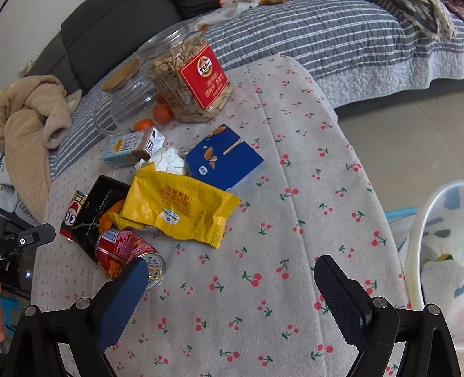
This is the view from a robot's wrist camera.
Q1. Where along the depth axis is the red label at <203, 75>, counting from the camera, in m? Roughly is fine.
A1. 0.26

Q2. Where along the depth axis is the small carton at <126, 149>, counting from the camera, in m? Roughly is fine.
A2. 0.29

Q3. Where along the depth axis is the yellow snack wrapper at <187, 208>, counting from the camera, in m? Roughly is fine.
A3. 0.21

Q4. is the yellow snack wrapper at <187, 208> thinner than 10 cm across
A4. Yes

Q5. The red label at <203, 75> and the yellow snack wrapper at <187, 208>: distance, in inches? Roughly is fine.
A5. 7

